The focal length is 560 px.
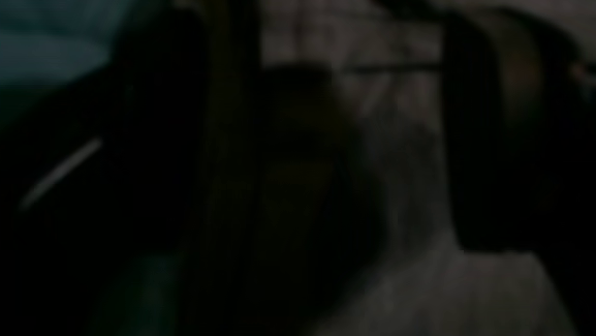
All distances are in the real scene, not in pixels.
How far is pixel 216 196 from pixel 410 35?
0.197 feet

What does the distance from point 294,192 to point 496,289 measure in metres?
0.05

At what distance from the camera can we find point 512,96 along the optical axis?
73mm

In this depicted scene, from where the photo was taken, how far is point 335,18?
130 mm

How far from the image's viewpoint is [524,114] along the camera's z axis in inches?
2.85

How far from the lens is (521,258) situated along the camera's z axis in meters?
0.13

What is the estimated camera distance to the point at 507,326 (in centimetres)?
13.5

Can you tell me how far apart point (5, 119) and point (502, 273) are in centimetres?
12.4

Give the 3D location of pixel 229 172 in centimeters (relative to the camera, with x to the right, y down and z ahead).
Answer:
(-1.6, 0.1, 13.6)

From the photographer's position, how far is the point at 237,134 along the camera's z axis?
0.14m

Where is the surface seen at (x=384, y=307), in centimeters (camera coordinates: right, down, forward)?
(2.1, 3.2, 13.4)

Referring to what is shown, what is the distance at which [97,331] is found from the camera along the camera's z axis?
0.14 m

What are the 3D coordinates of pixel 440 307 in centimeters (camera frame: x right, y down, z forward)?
(3.4, 3.2, 13.4)

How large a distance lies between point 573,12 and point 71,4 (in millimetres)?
126

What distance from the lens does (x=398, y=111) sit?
134mm

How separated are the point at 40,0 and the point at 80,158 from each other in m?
0.09

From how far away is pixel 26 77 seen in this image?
0.14 metres
